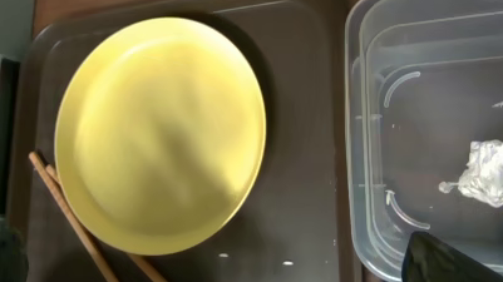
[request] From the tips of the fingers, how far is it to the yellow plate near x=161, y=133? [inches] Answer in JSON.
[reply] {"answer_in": 9.6}
